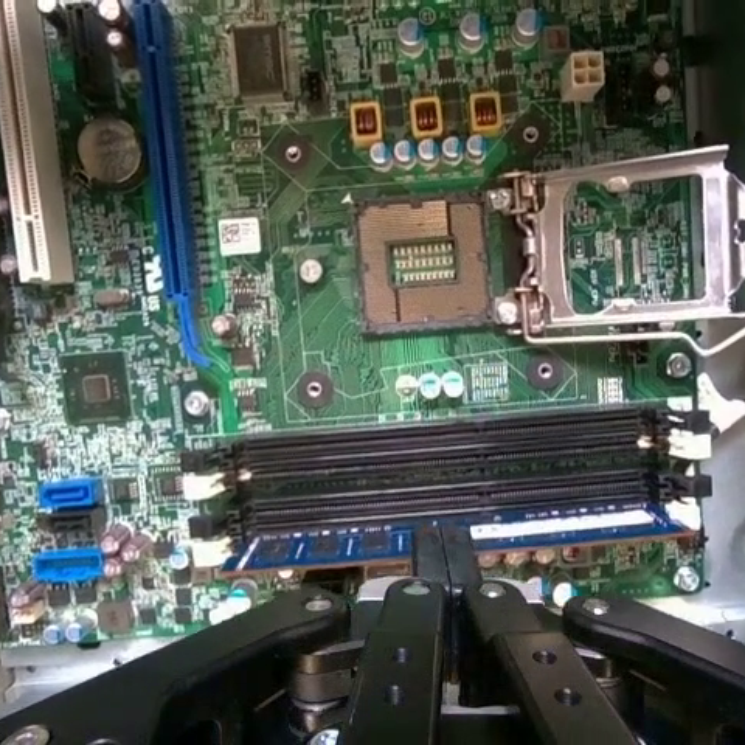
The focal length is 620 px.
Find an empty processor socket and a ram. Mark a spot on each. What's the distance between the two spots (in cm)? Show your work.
Empty processor socket: at (422, 263), depth: about 19.6 cm
Ram: at (384, 544), depth: about 18.4 cm
Offset across the image: about 8.7 cm
Depth offset = 19.6 - 18.4 = 1.2 cm
Distance = sqrt(offset across the image^2 + depth offset^2) = sqrt(8.7^2 + 1.2^2) = 8.8 cm
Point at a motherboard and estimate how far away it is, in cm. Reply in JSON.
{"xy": [303, 374], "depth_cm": 20.0}
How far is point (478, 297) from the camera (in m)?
0.195
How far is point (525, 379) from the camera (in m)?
0.200
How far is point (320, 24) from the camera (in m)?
0.190
